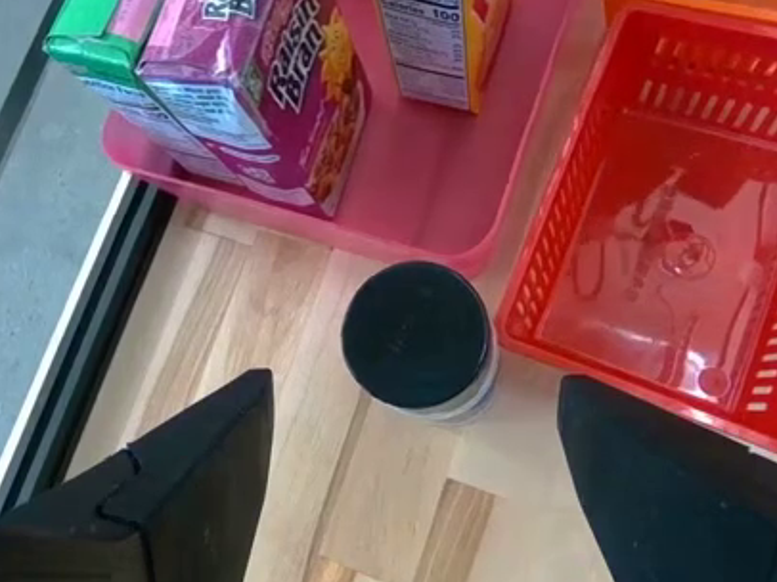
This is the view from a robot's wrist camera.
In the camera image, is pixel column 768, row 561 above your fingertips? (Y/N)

N

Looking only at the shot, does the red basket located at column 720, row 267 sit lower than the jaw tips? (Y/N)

N

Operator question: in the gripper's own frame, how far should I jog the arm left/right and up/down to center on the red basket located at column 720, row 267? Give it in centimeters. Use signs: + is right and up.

[14.7, -2.7]

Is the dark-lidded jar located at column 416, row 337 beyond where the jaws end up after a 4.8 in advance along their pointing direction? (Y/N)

N

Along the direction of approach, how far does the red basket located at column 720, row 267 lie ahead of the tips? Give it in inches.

6.4

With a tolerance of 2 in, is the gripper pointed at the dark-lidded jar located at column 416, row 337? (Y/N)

Y

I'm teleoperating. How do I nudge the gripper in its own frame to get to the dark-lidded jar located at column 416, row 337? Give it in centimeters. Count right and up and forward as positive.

[0.6, -2.0, 7.0]

